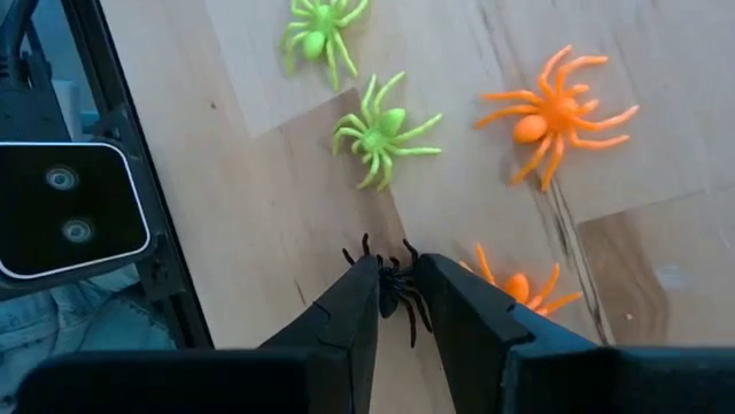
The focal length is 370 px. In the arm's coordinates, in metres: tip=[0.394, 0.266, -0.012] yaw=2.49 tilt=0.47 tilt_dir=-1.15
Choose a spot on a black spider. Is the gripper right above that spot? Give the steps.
Black spider: at (394, 289)
Going straight down, the gripper lands at: (409, 270)
Error right in the image ≈ -0.004 m
Error up in the image ≈ -0.006 m
Image right, in the arm's axes = (cos(yaw), sin(yaw)) = (cos(2.49), sin(2.49)) = (-0.795, 0.606)
Image up, in the arm's axes = (-sin(yaw), cos(yaw)) = (-0.606, -0.795)
Move = error right · image right + error up · image up = -0.004 · (-0.795, 0.606) + (-0.006) · (-0.606, -0.795) = (0.007, 0.002) m
Goal = tip + move = (0.394, 0.266) + (0.007, 0.002) = (0.401, 0.268) m
Length of the move = √(0.007² + 0.002²) = 0.007 m
Lined up (within 0.02 m)? 0.007 < 0.02, so yes
